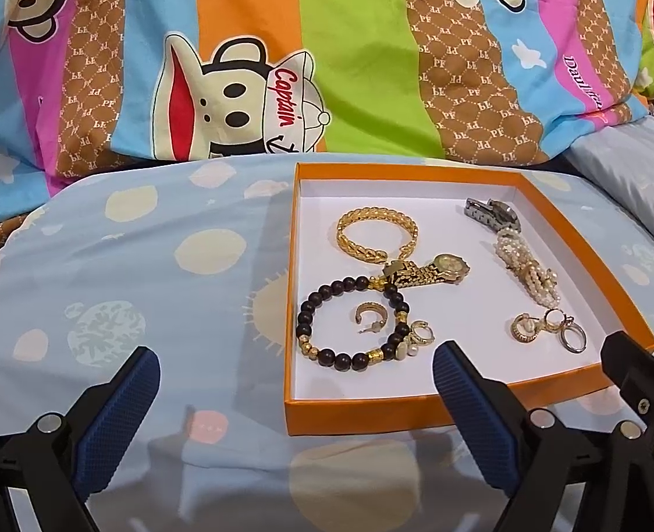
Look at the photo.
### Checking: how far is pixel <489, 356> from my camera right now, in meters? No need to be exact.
Around 0.18 m.

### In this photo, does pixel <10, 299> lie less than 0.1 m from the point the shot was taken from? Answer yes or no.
No.

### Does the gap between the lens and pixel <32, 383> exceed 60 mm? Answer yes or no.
Yes.

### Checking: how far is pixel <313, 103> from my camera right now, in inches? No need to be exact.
That's 16 in.

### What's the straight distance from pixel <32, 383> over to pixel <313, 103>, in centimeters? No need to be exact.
Somewhere around 40 cm.

